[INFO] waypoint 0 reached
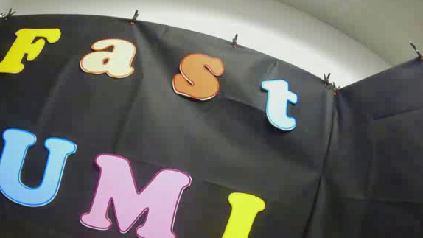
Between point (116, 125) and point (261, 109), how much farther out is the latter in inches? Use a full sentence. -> Relative to point (116, 125), point (261, 109) is further back by 7.9 inches.
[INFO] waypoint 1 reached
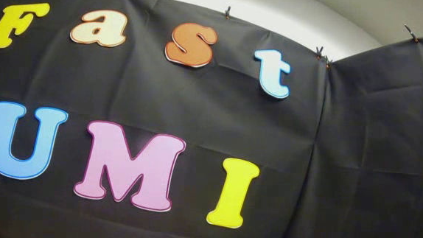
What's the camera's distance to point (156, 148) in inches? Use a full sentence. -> Point (156, 148) is at a depth of 31.9 inches.
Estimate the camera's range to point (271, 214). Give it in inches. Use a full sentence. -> Point (271, 214) lies at roughly 35.7 inches from the camera.
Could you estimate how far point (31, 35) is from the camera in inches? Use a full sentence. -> The camera sees point (31, 35) at a depth of 29.3 inches.
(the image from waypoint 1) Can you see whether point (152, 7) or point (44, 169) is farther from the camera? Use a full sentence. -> When point (152, 7) and point (44, 169) are compared by camera distance, the farther is point (152, 7).
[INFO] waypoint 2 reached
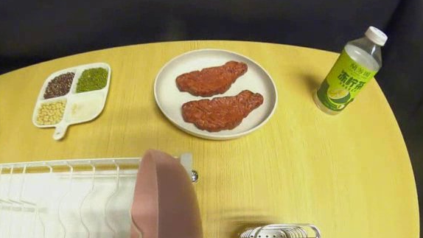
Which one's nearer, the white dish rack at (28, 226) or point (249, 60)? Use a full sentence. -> Looking at the white dish rack at (28, 226) and point (249, 60), what sits nearer the lens is the white dish rack at (28, 226).
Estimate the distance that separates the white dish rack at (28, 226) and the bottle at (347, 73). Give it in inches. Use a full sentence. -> The white dish rack at (28, 226) and the bottle at (347, 73) are 21.8 inches apart.
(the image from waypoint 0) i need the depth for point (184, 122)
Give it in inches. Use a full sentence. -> The picture puts point (184, 122) at a depth of 35.6 inches.
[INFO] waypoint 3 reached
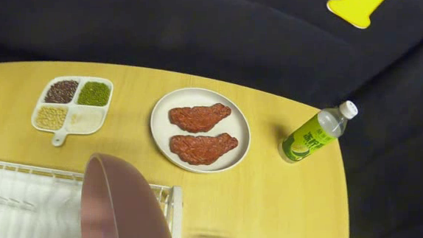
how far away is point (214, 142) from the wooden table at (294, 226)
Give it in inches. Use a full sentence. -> The segment joining the wooden table at (294, 226) and point (214, 142) has a length of 9.8 inches.
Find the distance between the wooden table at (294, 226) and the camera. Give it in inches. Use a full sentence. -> Relative to the camera, the wooden table at (294, 226) sits at a depth of 16.3 inches.
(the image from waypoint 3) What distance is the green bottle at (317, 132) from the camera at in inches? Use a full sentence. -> The depth of the green bottle at (317, 132) is 16.3 inches.
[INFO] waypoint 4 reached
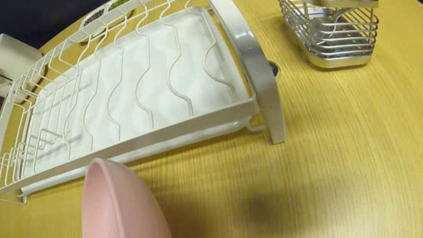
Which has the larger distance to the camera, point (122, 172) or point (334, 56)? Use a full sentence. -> Of point (122, 172) and point (334, 56), the camera is farther from point (334, 56).
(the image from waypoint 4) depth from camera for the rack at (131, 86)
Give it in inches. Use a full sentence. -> The rack at (131, 86) is at a depth of 11.8 inches.
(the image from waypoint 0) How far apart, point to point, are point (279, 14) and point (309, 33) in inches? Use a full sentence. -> The Euclidean distance from point (279, 14) to point (309, 33) measures 9.0 inches.
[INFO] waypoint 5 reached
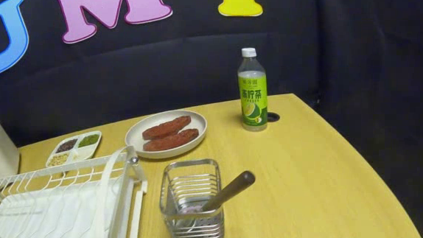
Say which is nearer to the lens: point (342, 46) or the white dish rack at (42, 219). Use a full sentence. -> When point (342, 46) and the white dish rack at (42, 219) are compared by distance to the camera, the closer is the white dish rack at (42, 219).
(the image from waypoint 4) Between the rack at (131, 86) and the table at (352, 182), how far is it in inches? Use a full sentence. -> From the table at (352, 182) to the rack at (131, 86) it is 10.8 inches.
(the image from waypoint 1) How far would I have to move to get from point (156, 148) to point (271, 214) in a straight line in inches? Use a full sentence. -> Measured in 3D, the distance from point (156, 148) to point (271, 214) is 22.1 inches.
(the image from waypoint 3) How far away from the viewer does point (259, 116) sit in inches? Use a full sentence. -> Point (259, 116) has a depth from the camera of 22.0 inches.
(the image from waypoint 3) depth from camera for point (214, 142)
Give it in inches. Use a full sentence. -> The picture puts point (214, 142) at a depth of 18.0 inches.
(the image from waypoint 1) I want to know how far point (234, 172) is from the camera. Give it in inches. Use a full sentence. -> Looking through the camera, point (234, 172) is about 34.9 inches away.
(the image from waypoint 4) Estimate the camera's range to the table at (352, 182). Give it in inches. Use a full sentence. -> The camera's distance to the table at (352, 182) comes out to 6.6 inches.
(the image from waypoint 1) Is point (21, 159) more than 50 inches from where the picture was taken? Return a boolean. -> False
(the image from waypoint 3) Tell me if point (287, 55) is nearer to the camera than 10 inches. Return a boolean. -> False
